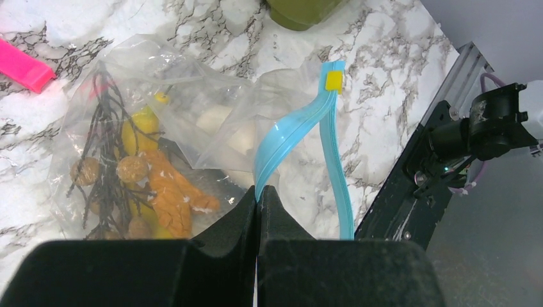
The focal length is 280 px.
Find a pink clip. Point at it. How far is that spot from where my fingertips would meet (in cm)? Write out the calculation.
Where the fingertips would meet: pixel (260, 191), depth ≈ 14.9 cm
Pink clip: pixel (21, 67), depth ≈ 24.5 cm
Ahead = object depth - fingertip depth = 24.5 - 14.9 = 9.6 cm
Right of the fingertips ≈ -21.8 cm
Down from the fingertips ≈ -9.9 cm
Distance = sqrt(ahead^2 + right^2 + down^2) = sqrt(9.6^2 + (-21.8)^2 + (-9.9)^2) = 25.8 cm
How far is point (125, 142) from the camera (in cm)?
26.8
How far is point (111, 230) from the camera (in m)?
0.253
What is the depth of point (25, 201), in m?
0.237
